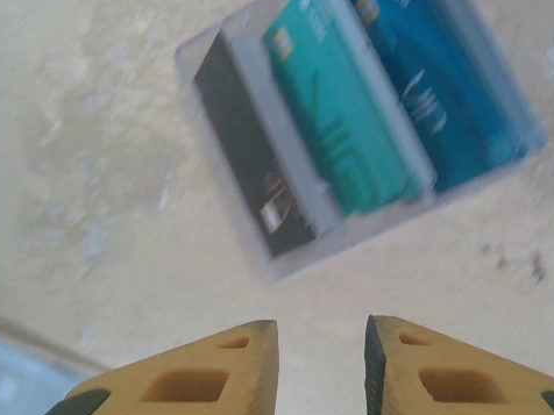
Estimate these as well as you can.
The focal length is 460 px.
- From the camera's view, to reach the teal credit card near (356, 130), which way must the thin credit card near (468, 136) travel horizontally?
= left
- which way vertically in the image should the gripper go to back away from the thin credit card near (468, 136), down or up?
= down
- If the camera-carrying gripper advances 42 mm, do the fingertips stop short of the point even with the teal credit card near (356, 130)? Return a boolean.
= True
- As seen in this image, should the gripper go up or down to move away from the teal credit card near (356, 130)?
= down
